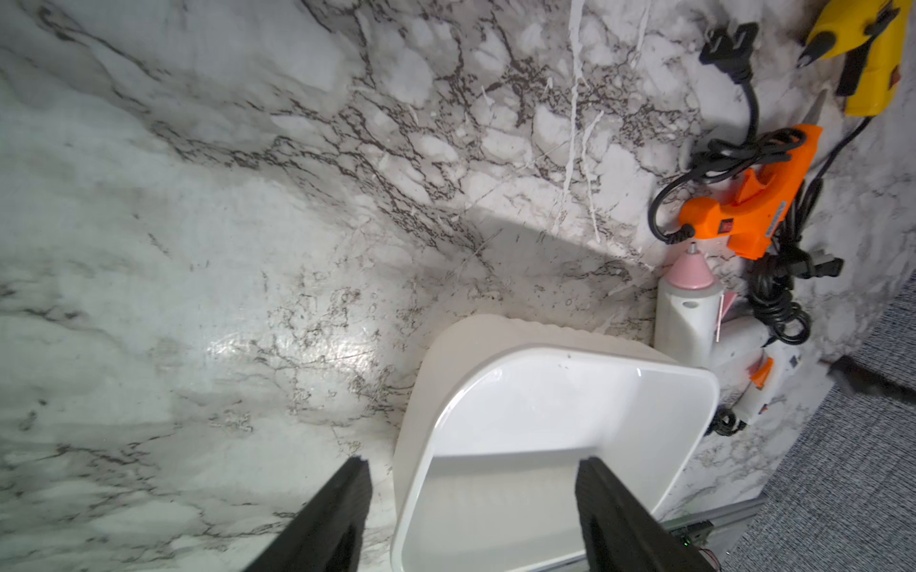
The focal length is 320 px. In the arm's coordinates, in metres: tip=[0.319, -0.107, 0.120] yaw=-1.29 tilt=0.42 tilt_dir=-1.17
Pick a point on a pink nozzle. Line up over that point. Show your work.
Pink nozzle: pixel (688, 275)
Going straight down, the gripper lands at: (393, 309)
Offset right in the picture ≈ 0.218 m
Offset up in the picture ≈ -0.003 m
Picture right, in the arm's axes = (cos(yaw), sin(yaw)) = (cos(-1.29), sin(-1.29)) = (0.277, -0.961)
Picture up, in the arm's axes = (-sin(yaw), cos(yaw)) = (0.961, 0.277)
Move = offset right × picture right + offset up × picture up = 0.218 × (0.277, -0.961) + (-0.003) × (0.961, 0.277) = (0.058, -0.210) m
New position = tip + move = (0.319, -0.107) + (0.058, -0.210) = (0.377, -0.317) m
Distance to move = √(0.058² + (-0.210)²) = 0.218 m
Lined up before moving (within 0.02 m)? 0.218 ≥ 0.02, so no
